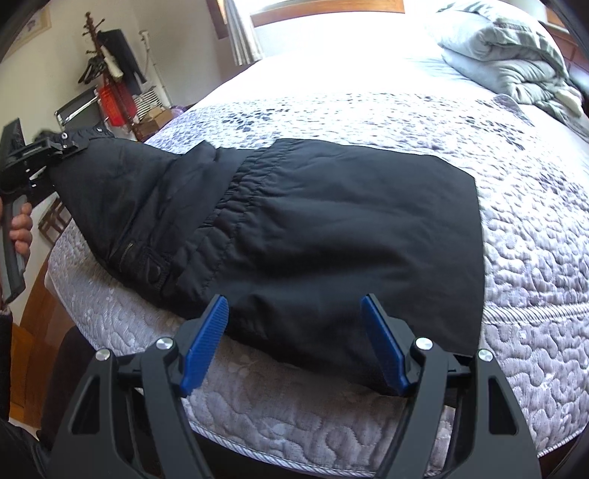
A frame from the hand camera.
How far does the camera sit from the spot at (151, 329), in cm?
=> 19.6 cm
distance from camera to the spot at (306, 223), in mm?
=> 168 mm
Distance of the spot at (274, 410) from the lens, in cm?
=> 14.0 cm
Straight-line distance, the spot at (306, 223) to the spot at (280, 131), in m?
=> 0.326 m
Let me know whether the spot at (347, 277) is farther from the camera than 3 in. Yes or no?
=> yes
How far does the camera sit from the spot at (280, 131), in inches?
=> 16.6 in
